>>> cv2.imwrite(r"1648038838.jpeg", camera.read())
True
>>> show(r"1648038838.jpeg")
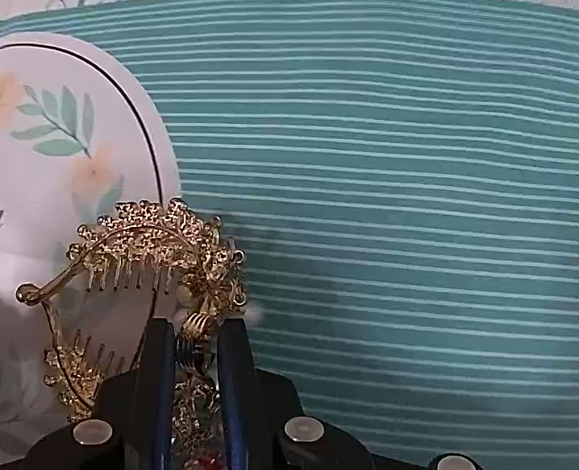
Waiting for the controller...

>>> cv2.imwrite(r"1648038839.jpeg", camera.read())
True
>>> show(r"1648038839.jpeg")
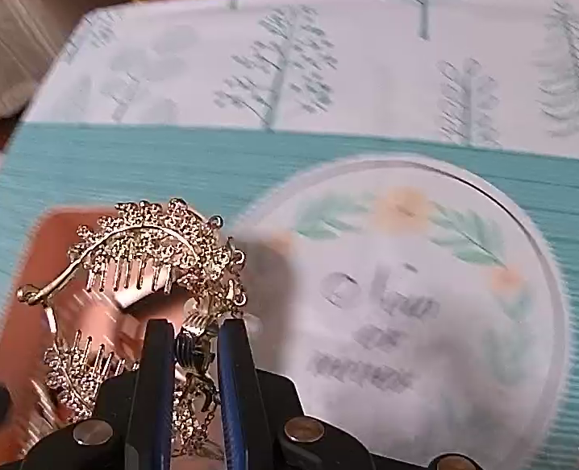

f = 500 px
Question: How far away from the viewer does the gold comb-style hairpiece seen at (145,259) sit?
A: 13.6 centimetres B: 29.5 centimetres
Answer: A

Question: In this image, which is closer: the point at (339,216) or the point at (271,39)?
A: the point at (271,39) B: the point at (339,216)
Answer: B

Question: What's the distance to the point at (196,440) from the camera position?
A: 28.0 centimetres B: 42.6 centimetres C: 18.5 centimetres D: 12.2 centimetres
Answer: D

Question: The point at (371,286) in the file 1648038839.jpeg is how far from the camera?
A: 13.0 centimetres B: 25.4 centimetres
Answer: B

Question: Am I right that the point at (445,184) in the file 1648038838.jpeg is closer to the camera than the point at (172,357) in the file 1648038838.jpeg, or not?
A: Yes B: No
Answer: B

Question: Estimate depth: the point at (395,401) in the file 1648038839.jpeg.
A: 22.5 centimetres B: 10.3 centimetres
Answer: A

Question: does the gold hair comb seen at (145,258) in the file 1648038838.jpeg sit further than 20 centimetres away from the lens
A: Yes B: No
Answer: B

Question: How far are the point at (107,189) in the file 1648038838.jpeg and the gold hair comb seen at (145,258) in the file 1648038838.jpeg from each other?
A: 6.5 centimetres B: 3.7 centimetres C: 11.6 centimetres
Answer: B

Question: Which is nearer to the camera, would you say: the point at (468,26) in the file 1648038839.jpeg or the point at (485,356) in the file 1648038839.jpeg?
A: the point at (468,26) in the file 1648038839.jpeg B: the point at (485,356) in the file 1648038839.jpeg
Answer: B

